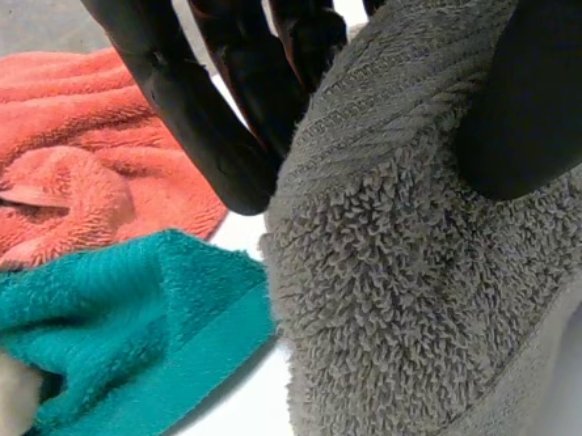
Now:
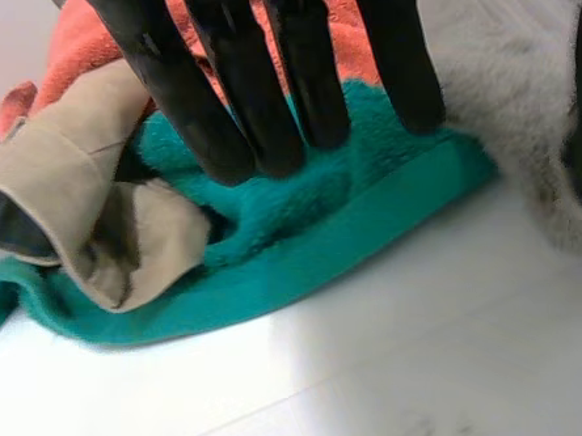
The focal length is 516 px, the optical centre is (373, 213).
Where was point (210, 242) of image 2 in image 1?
[42, 401]
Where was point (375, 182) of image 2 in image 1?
[187, 341]
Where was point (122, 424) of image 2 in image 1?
out of view
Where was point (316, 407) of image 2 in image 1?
out of view
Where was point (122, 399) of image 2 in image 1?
out of view
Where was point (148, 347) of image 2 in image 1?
out of view
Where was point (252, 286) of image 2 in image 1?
out of view
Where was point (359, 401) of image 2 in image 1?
out of view
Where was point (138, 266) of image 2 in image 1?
out of view
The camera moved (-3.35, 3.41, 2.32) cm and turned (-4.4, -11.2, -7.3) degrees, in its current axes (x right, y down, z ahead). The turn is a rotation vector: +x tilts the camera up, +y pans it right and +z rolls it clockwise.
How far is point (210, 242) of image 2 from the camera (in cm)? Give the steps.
In image 1: (42, 401)
Lens distortion: small
Corrected for the turn = (42, 401) rotated by (4.4, 11.2, 7.3) degrees = (159, 309)
Parallax in y = 309 - 242 = 67 px
Pixels from centre = 309 - 213 = 96 px
Depth = (focal length · move down - pixels from centre · move ahead) / parallax = (516 · 3.41 - 96 · 2.32) / 67 = (1759.56 - 222.72) / 67 = 1536.84 / 67 = 22.9 cm
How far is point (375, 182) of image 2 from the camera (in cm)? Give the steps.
In image 1: (187, 341)
Lens distortion: small
Corrected for the turn = (187, 341) rotated by (4.4, 11.2, 7.3) degrees = (285, 278)
Parallax in y = 278 - 182 = 96 px
Pixels from centre = 278 - 213 = 65 px
Depth = (focal length · move down - pixels from centre · move ahead) / parallax = (516 · 3.41 - 65 · 2.32) / 96 = (1759.56 - 150.8) / 96 = 1608.76 / 96 = 16.8 cm
